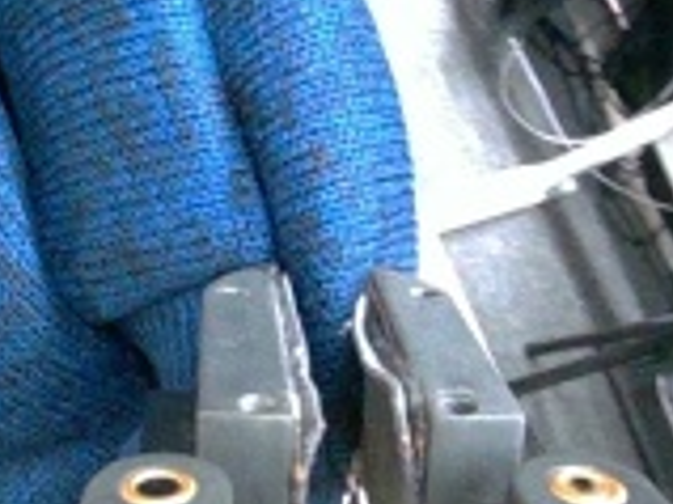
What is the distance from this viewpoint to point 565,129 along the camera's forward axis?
6.751 feet

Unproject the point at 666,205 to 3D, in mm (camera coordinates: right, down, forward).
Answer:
(686, -96, 2018)

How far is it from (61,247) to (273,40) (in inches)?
1.57

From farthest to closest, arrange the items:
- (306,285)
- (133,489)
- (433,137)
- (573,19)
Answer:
(573,19), (433,137), (306,285), (133,489)

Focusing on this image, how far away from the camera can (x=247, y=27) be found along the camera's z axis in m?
0.126

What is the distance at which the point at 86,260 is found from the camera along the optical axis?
0.377ft

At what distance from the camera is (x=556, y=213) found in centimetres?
192.6

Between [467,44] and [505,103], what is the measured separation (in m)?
0.144

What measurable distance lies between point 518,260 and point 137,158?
5.586 ft

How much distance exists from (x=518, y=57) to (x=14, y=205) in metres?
2.002

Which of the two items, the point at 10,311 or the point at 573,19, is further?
the point at 573,19

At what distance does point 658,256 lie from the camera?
7.005 ft

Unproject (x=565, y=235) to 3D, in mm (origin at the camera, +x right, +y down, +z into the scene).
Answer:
(457, -32, 1926)

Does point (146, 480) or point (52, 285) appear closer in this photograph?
point (146, 480)

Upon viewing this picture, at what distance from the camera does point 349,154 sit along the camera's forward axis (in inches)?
4.62

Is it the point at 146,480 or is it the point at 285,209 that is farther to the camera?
the point at 285,209

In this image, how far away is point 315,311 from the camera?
0.113 metres

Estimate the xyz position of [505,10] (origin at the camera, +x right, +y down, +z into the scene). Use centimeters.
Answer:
(33.2, -48.1, 190.3)

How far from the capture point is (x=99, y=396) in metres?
0.125

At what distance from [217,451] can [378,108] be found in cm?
7.5

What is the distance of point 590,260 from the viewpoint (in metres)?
1.961

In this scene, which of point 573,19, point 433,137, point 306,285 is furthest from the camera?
point 573,19
